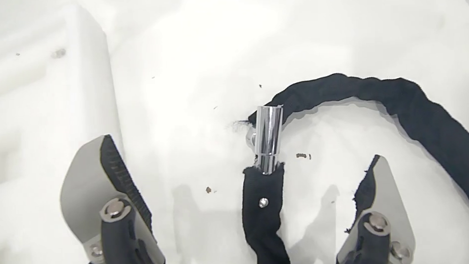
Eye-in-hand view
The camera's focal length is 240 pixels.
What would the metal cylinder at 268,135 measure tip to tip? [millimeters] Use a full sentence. The object referred to as the metal cylinder at 268,135 is roughly 48 millimeters long.
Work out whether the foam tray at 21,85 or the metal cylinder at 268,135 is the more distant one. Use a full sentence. Depth comparison of the foam tray at 21,85 and the metal cylinder at 268,135: the farther is the foam tray.
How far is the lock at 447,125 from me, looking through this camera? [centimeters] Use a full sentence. From the viewpoint of this photo, the lock at 447,125 is 16.7 centimeters away.
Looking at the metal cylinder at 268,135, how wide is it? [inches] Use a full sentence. The estimated width of the metal cylinder at 268,135 is 0.7 inches.
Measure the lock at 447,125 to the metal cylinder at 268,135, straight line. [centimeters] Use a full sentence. The distance separating the lock at 447,125 and the metal cylinder at 268,135 is roughly 13.0 centimeters.
